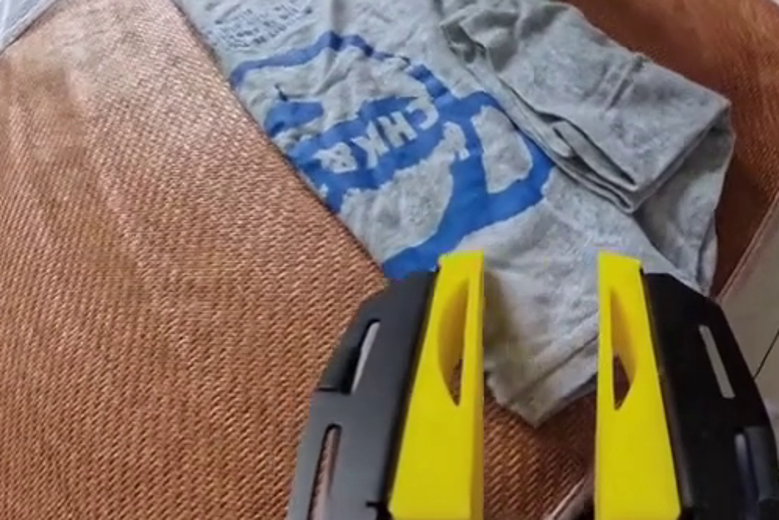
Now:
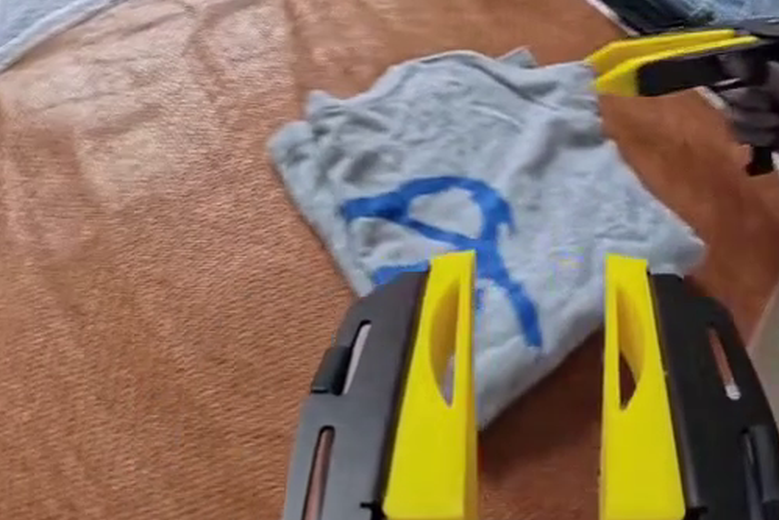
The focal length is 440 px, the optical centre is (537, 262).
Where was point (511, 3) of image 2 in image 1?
out of view
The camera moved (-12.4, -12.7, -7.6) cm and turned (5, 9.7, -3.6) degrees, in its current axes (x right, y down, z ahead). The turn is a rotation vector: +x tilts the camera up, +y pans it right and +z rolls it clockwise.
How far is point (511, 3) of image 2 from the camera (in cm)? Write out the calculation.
In image 1: out of view, so can't triangulate
Depth by eye ≈ 72.7 cm
